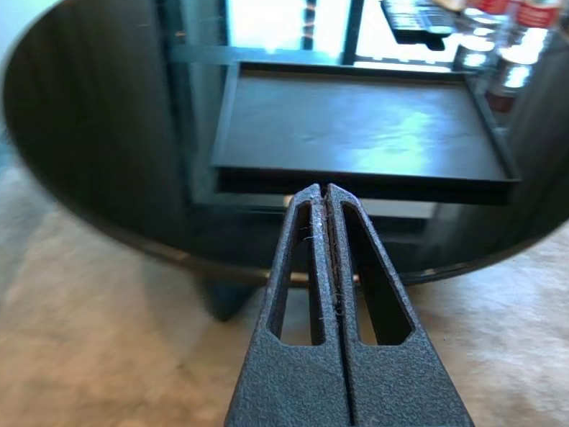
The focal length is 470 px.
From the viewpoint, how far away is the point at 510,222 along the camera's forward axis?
1.711ft

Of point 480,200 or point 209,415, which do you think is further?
point 209,415

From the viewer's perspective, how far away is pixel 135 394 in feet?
2.670

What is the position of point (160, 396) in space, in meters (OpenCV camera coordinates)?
(-0.220, 0.323, 0.814)

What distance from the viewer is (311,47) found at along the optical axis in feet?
2.597

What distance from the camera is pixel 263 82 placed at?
694 millimetres

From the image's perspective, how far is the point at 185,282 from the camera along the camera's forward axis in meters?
0.982

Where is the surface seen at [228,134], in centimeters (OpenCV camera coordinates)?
(-7.2, -10.0, 60.5)

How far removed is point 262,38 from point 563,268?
0.824m

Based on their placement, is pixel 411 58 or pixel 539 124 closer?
pixel 539 124

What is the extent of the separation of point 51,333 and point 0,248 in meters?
0.282

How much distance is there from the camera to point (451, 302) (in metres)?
0.970

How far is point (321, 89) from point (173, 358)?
55.1 cm

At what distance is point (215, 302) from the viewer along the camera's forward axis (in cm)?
88.1

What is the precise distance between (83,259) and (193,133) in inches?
22.13

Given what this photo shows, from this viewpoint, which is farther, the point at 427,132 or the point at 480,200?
the point at 427,132

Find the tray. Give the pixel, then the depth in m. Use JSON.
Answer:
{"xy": [354, 119], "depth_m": 0.639}

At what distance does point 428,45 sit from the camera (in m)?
0.817
